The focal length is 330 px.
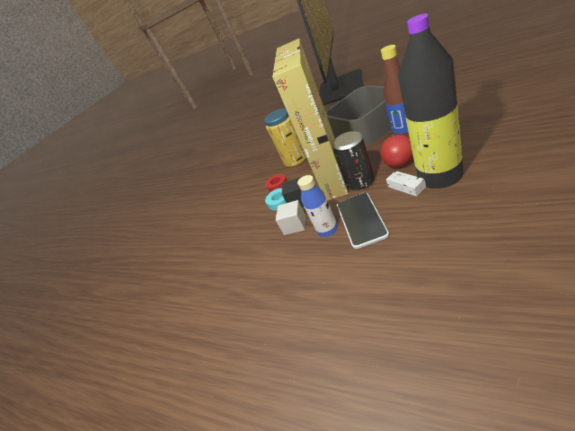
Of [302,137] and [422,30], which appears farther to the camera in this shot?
[302,137]

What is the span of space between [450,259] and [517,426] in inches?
9.48

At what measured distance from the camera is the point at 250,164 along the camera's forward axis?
3.563 ft

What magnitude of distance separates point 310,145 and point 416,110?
21.5 cm

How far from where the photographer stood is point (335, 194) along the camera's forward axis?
774 millimetres

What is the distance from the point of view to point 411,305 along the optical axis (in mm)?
512

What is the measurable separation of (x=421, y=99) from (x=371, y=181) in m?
0.234

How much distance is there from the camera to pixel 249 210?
2.912 ft

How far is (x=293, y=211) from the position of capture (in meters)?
0.722

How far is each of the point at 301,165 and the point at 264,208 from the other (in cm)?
18.3

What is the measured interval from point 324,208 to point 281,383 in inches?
12.60

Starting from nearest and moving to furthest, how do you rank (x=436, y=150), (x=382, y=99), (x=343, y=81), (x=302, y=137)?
1. (x=436, y=150)
2. (x=302, y=137)
3. (x=382, y=99)
4. (x=343, y=81)

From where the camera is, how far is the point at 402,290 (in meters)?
0.537

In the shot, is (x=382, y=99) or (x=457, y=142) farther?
(x=382, y=99)

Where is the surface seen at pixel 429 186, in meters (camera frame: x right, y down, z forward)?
(0.290, -0.060, 0.680)

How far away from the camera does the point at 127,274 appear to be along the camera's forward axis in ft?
2.934

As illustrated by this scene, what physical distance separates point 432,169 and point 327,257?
26.7 cm

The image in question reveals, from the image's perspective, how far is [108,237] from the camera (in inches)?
43.51

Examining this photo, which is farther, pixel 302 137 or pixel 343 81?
pixel 343 81

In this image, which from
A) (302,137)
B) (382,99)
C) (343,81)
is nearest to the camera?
(302,137)

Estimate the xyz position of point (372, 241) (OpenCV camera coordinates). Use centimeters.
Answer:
(16.1, 5.0, 63.0)

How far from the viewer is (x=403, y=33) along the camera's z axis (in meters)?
1.429

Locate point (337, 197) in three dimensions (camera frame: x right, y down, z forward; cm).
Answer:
(11.7, -4.1, 77.9)
